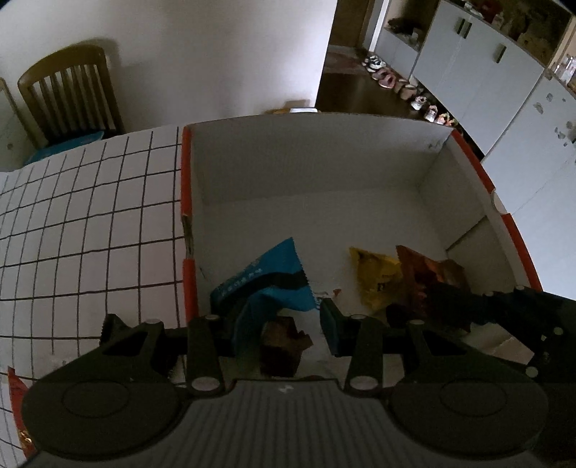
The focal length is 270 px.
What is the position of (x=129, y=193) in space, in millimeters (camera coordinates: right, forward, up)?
(-182, 278, 57)

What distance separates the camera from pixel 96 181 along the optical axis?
0.281 meters

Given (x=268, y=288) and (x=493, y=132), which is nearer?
(x=268, y=288)

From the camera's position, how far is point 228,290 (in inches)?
7.48

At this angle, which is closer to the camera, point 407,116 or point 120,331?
point 120,331

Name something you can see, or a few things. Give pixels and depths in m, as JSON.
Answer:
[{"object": "blue snack packet", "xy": [267, 283], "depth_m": 0.180}, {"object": "white cardboard box", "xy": [310, 172], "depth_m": 0.268}, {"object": "desk", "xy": [89, 223], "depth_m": 0.254}, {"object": "brown snack", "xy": [281, 341], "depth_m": 0.196}]

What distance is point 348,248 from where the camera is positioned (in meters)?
0.271

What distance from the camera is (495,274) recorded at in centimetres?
20.5

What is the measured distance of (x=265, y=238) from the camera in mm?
266

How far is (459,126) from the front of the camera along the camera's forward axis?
1.536m

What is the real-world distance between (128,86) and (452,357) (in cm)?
112.0

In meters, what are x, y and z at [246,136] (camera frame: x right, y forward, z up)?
(-0.031, 0.210, 0.086)

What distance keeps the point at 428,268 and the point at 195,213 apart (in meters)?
0.196

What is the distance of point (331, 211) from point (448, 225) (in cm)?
14.2

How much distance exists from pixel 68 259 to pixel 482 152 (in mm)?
2080

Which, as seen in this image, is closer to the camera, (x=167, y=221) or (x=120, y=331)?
(x=120, y=331)

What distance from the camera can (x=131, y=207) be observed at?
270 millimetres

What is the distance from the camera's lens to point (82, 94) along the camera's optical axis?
642 mm
